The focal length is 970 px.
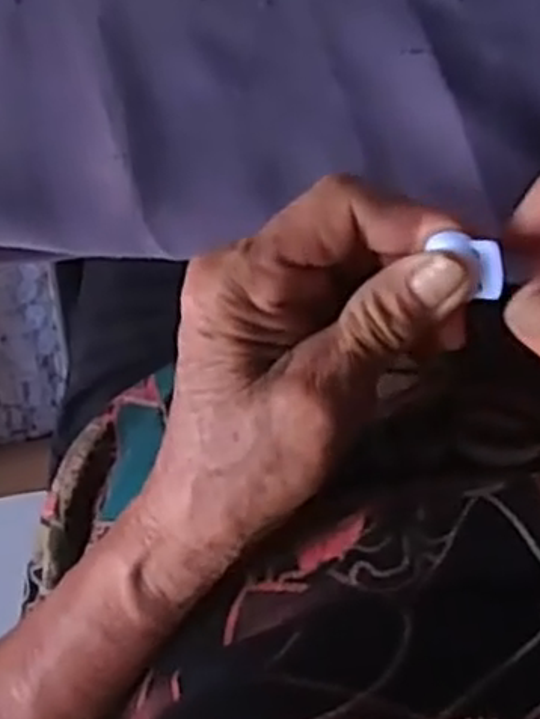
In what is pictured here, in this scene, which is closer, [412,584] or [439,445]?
[412,584]

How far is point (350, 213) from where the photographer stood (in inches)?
9.98

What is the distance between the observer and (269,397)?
0.25 meters

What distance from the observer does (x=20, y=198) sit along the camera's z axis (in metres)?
0.33

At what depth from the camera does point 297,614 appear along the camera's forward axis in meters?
0.27

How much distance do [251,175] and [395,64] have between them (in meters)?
0.06

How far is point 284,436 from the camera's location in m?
0.25

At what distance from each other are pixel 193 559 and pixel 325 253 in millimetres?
92

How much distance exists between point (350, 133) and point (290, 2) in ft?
0.16

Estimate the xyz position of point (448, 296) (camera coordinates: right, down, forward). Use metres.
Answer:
(0.047, -0.017, 0.254)

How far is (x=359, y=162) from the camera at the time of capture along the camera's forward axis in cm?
33.4

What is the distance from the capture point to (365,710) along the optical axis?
0.23 m

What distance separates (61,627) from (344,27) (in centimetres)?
21.6

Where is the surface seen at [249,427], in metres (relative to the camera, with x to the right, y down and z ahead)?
(-0.005, 0.017, 0.251)

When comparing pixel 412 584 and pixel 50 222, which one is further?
pixel 50 222

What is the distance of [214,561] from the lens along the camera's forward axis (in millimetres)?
272

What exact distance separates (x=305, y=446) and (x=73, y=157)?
144mm

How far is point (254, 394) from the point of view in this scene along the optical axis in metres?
0.25

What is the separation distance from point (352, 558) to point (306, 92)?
6.32 inches

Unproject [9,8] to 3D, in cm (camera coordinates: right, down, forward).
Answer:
(-8.9, -12.0, 33.1)
